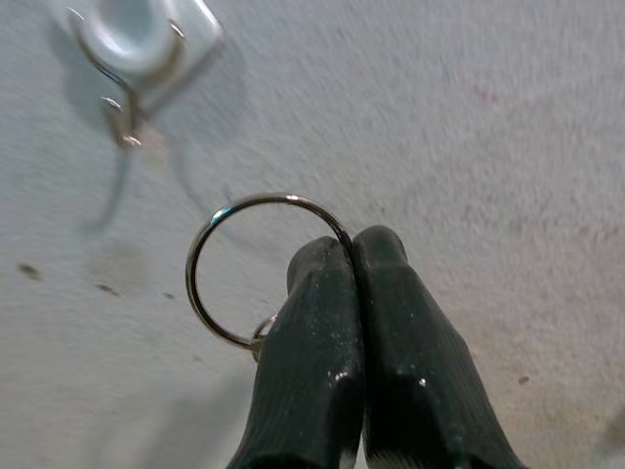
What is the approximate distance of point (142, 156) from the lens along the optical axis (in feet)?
0.431

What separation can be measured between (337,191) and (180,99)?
5.6 cm

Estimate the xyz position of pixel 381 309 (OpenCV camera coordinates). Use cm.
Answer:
(1.2, 1.4, 6.7)

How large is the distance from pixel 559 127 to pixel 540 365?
0.270 ft

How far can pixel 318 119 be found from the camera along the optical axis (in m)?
0.119

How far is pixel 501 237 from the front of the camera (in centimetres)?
12.4

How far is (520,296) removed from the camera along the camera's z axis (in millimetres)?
130

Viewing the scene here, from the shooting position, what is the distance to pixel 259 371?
60mm

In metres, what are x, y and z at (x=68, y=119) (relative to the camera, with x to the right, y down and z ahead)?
(-0.079, -0.035, 0.129)

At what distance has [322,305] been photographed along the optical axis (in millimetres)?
65

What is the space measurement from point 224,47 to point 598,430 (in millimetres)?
183

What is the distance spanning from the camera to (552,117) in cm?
10.9

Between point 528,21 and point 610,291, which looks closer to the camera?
point 528,21

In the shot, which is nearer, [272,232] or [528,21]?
[528,21]

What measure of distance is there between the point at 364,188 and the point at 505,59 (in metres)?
0.051

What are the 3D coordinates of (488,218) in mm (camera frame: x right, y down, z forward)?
(55, -2, 122)

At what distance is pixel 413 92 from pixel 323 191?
0.126 feet

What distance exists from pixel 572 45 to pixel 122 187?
0.141m

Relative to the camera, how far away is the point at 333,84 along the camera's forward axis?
0.115 m

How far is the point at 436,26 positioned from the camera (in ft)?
0.343
